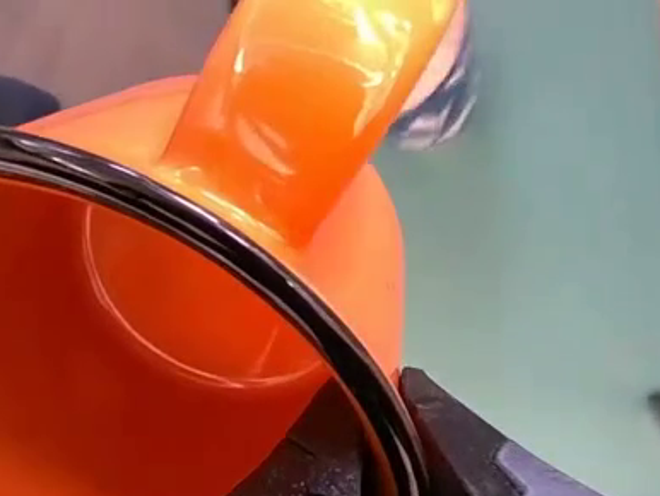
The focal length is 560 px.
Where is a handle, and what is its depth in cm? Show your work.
Pixel: (315, 65)
Opposite edges: (216, 44), (386, 129)
Size in the image = sqrt((386 - 216)**2 + (129 - 44)**2) = 190 px
Real size ~ 3.0 cm
Depth = focal length * real size / size in the image = 560 * 3.0 / 190 = 8.8 cm
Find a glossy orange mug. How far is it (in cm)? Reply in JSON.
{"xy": [94, 283], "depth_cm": 13.7}
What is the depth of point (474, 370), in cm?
33.9
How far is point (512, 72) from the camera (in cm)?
32.3
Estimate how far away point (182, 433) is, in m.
0.135
